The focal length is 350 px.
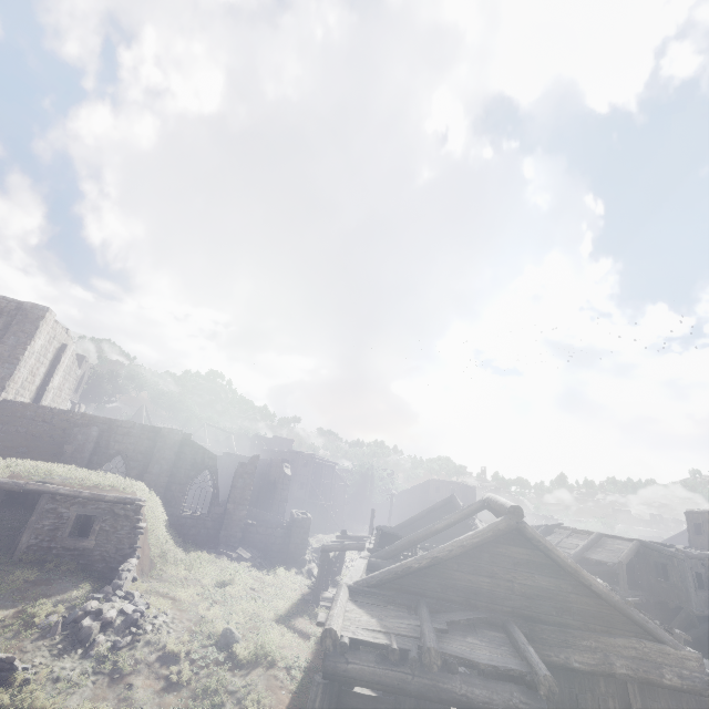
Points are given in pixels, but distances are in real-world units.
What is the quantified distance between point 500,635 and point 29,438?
25.6 metres

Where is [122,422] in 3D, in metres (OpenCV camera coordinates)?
(-14.90, 4.38, 22.77)

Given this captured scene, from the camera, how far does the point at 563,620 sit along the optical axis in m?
9.35

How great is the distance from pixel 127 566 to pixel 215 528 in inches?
418

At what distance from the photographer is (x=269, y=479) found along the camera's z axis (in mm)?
37938

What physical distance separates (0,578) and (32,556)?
3.83 ft

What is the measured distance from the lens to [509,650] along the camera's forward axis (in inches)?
323

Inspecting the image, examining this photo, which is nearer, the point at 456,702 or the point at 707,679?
the point at 456,702

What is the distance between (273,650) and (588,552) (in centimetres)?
2253

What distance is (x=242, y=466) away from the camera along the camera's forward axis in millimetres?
24719

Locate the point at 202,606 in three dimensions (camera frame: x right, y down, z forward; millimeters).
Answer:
(-5965, 9870, 13883)

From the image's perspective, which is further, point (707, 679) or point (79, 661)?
point (79, 661)

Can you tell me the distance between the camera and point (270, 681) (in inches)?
416

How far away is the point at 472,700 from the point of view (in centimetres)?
711

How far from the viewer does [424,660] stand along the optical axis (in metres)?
7.50

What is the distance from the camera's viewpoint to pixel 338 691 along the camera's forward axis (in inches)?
353

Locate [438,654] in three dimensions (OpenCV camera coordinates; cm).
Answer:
(177, 635, 751)

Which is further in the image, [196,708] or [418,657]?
[196,708]

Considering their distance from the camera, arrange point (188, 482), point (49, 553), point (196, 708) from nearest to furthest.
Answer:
point (196, 708), point (49, 553), point (188, 482)

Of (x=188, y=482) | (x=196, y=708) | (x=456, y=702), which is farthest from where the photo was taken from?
(x=188, y=482)

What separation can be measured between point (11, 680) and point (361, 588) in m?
8.67

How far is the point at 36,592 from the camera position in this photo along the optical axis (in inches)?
469

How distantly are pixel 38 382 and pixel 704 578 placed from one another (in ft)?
147
